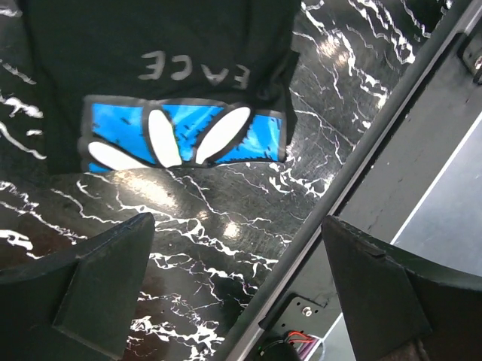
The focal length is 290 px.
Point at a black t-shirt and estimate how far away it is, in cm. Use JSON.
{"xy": [166, 83], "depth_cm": 27.8}
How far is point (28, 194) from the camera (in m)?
0.29
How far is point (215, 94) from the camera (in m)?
0.30
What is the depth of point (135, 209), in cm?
33.0
